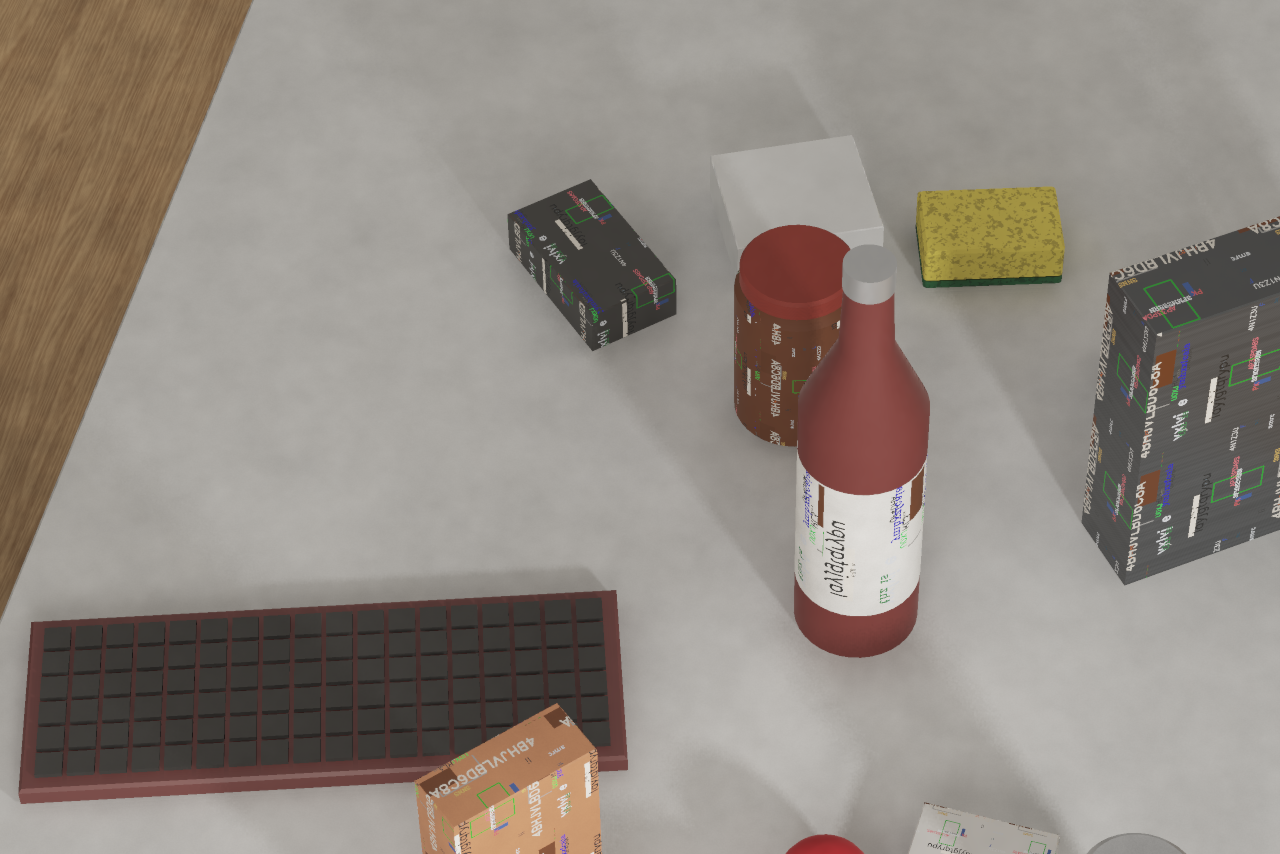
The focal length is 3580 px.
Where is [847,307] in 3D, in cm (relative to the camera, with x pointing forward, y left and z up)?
(198.7, -11.5, 6.6)

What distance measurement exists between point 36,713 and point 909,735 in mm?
521

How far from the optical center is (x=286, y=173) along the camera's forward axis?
2464mm

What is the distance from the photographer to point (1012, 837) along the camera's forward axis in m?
2.045

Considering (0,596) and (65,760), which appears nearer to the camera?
(65,760)

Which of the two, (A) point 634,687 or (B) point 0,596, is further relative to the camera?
(B) point 0,596

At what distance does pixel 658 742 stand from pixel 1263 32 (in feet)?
2.491

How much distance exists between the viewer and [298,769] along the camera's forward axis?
6.904 ft

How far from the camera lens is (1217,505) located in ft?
7.166

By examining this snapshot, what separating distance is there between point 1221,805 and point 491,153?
2.344 ft

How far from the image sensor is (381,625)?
7.127 feet

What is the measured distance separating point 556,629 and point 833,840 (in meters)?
0.247

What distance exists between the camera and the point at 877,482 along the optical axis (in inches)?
80.79

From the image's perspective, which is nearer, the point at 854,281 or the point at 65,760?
the point at 854,281

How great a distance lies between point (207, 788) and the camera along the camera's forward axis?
2105 mm

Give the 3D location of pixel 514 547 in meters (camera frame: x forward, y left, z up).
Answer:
(2.234, 0.078, -0.075)

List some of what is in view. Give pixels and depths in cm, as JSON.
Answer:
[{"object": "keyboard", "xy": [309, 693], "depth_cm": 213.8}, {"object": "box", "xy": [592, 264], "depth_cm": 235.2}]

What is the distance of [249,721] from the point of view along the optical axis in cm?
212.5
